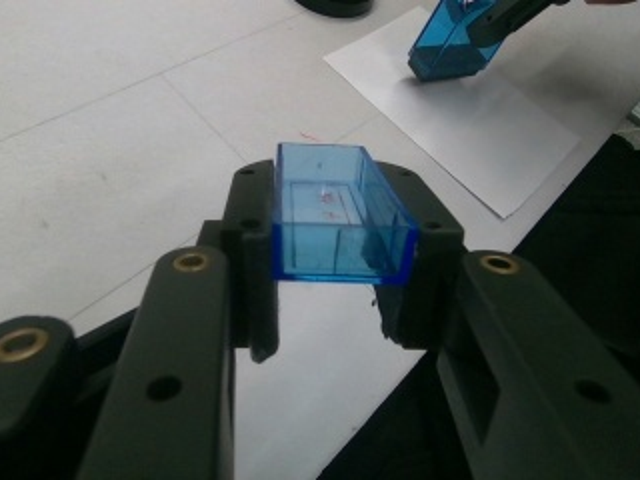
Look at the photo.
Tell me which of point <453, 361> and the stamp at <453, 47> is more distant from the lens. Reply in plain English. Of the two, point <453, 361> and the stamp at <453, 47>, the farther is the stamp at <453, 47>.
